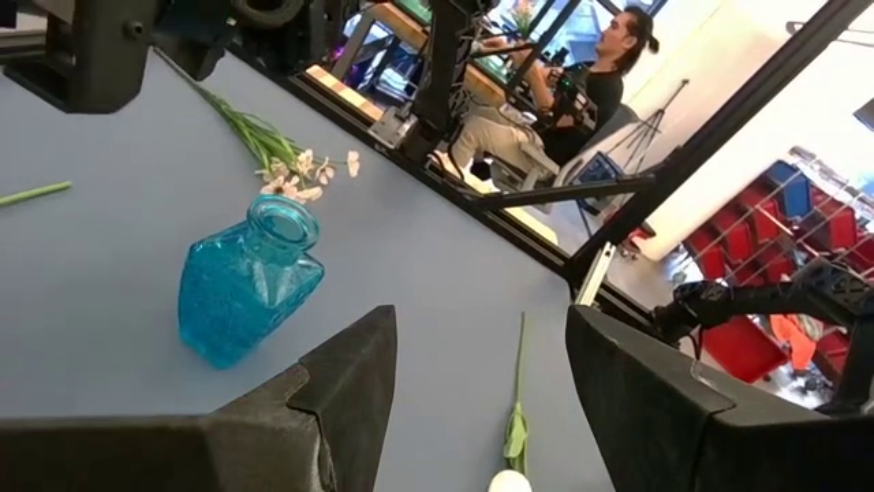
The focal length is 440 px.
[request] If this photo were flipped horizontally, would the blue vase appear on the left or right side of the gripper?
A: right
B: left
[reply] A: right
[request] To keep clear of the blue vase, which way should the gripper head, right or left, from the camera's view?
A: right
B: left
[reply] A: right
